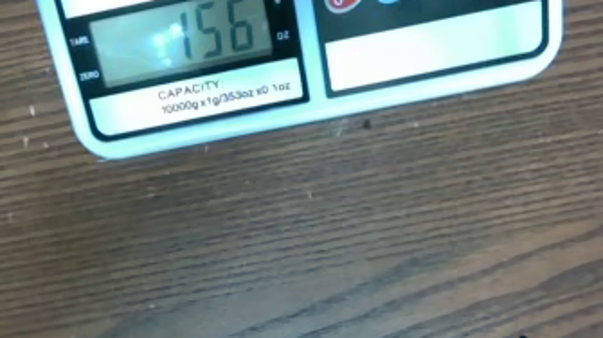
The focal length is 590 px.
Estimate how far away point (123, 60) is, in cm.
17.6
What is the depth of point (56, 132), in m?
0.199
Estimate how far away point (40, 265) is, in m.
0.209
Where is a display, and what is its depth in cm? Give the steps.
Position in the image: (184, 36)
Opposite edges: (97, 56), (266, 20)
Span in pixels = √((266 − 97)² + (56 − 20)²) = 173 px
Physical span ≈ 5.2 cm
Distance from the camera = focal length × physical span ÷ span in pixels = 590 × 5.2 ÷ 173 = 17.7 cm
